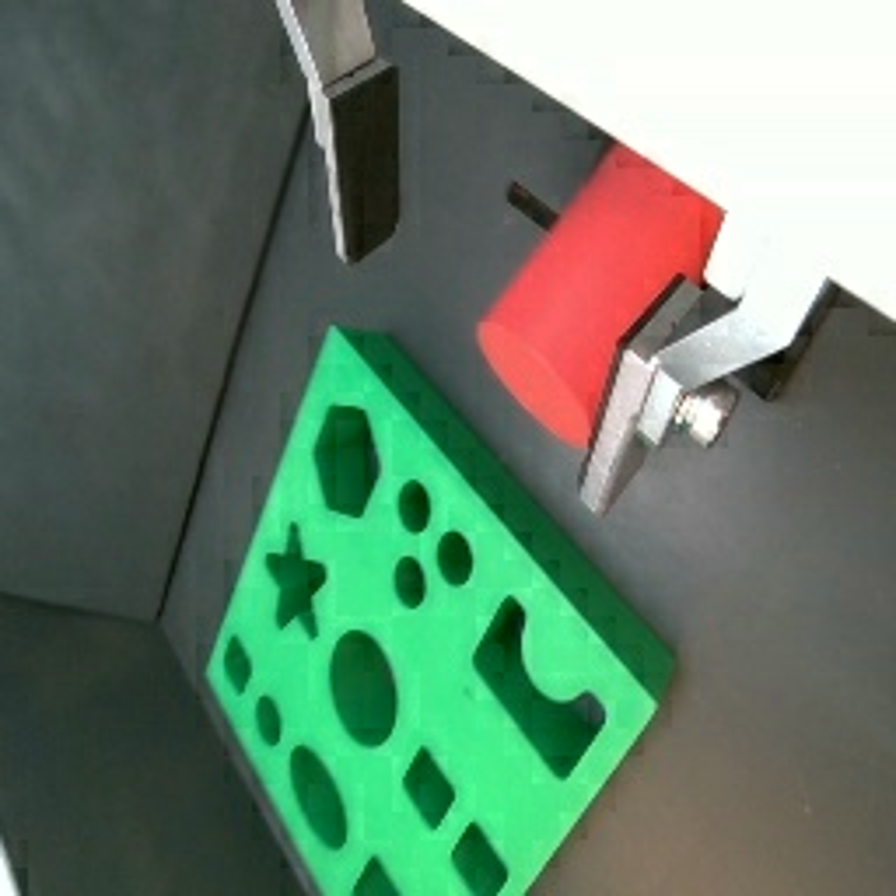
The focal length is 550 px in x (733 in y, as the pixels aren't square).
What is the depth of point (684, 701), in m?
0.273
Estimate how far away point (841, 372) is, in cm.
23.3
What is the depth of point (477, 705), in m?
0.280
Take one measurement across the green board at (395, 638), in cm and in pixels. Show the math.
Physical span ≈ 24.2 cm
Opposite edges: (253, 765), (538, 511)
Span in the image = √((538 - 253)² + (765 - 511)²) = 382 px
